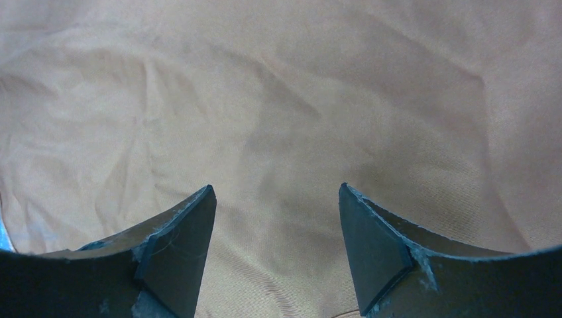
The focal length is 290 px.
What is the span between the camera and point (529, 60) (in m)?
0.136

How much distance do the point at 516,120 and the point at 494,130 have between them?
0.033ft

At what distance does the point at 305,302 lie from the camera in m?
0.174

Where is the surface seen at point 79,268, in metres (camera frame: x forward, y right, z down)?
(0.049, -0.035, 0.019)

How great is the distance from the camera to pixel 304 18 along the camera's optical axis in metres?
0.171

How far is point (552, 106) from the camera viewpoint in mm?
133

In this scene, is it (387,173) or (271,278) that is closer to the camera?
(387,173)

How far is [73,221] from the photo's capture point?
24.0cm

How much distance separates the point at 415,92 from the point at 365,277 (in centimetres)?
10.1

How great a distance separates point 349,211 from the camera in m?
0.128

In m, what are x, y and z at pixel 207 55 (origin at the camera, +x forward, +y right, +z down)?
(0.193, -0.049, -0.070)

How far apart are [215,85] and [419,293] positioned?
0.549 feet

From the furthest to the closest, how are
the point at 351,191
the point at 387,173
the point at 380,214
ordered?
the point at 387,173
the point at 351,191
the point at 380,214

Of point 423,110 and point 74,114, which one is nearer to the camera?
point 423,110

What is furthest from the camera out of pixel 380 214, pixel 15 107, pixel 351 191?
pixel 15 107

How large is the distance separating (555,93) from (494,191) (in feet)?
0.172

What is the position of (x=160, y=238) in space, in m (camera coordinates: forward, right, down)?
(0.082, -0.034, 0.023)

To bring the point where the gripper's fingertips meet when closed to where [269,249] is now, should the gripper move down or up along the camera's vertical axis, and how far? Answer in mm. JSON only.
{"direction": "down", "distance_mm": 40}

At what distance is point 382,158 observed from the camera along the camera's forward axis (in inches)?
6.23

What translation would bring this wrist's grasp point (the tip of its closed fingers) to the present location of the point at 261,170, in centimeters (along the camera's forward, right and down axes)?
(3.2, -1.0, -1.0)

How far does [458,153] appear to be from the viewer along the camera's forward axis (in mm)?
146

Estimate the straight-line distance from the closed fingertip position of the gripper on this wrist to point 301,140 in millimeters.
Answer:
40

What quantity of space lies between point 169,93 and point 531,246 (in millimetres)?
229

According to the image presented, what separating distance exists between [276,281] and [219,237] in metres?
0.048

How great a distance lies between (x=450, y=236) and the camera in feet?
0.485

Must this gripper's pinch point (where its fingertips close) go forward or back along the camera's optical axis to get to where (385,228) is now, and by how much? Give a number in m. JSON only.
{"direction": "back", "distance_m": 0.060}

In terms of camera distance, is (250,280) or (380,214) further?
(250,280)
